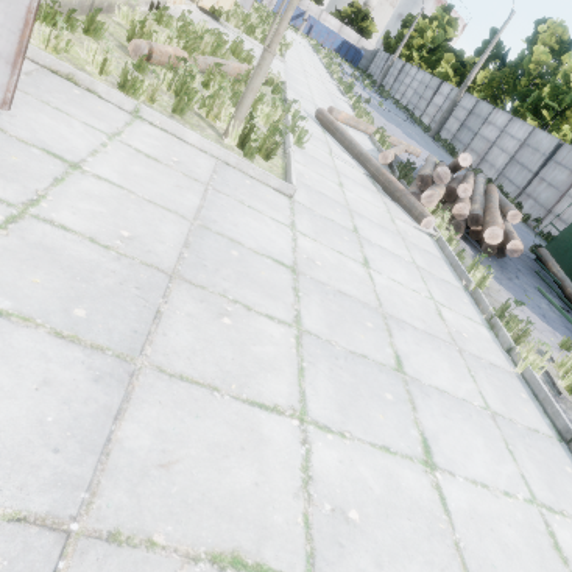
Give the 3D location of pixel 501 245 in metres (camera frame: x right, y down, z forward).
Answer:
(4.80, -0.90, 10.60)

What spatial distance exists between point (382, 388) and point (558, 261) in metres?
10.8

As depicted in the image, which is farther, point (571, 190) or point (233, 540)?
point (571, 190)

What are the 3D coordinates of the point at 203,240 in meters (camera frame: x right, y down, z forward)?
(-0.67, -0.38, 4.34)

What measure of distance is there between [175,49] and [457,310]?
6447 millimetres

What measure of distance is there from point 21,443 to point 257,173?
15.6 feet

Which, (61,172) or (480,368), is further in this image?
(480,368)

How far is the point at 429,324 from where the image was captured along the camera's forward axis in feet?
17.6

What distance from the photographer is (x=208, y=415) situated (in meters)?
2.71

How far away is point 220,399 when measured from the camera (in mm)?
2853

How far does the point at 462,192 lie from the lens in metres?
10.6

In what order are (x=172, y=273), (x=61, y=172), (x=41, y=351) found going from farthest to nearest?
(x=61, y=172)
(x=172, y=273)
(x=41, y=351)

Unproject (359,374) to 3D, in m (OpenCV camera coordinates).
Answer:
(0.58, 0.69, 3.79)

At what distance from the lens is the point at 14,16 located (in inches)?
155

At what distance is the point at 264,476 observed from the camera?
2.54 m

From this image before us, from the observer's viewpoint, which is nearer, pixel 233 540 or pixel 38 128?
pixel 233 540

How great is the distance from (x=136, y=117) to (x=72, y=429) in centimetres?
460

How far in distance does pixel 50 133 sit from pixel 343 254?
3.08 m

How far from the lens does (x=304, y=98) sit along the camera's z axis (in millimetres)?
15138

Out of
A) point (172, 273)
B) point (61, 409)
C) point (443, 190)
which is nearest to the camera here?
point (61, 409)

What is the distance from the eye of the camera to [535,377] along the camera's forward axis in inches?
209

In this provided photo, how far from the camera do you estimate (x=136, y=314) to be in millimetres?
3127

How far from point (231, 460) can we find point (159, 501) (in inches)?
17.4
